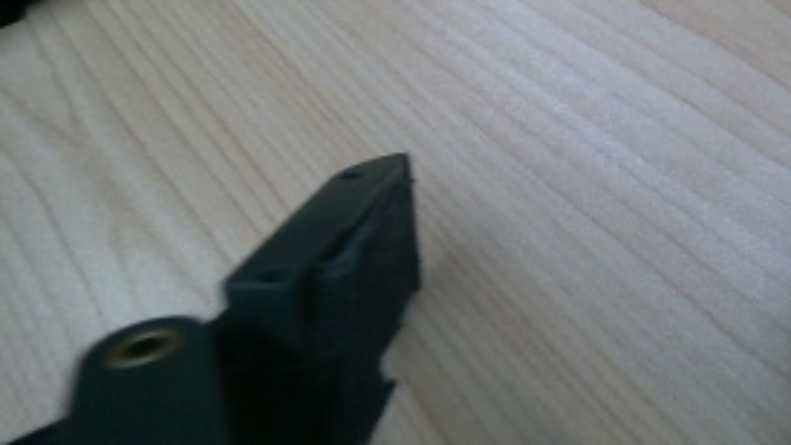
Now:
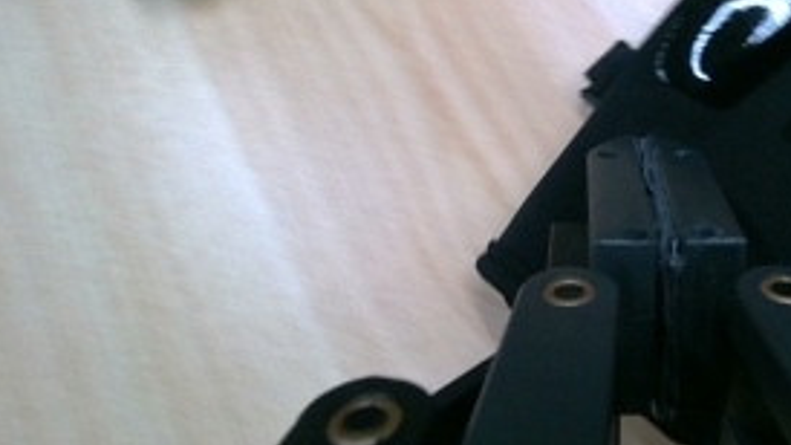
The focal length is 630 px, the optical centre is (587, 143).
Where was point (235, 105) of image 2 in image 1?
out of view
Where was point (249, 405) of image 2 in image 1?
out of view
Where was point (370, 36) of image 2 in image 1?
[33, 138]
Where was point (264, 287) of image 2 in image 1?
out of view
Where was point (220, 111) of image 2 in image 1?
out of view
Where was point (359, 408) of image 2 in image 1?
on the gripper
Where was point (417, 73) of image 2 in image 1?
[89, 168]
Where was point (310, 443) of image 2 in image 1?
on the gripper
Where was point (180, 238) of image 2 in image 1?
out of view
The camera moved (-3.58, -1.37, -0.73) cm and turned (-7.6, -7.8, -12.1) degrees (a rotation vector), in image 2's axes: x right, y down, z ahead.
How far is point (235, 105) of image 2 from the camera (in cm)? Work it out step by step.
Match in image 1: out of view, so can't triangulate
Estimated depth ≈ 12.7 cm
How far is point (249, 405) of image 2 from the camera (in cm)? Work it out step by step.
Match in image 1: out of view, so can't triangulate
Estimated depth ≈ 10.6 cm
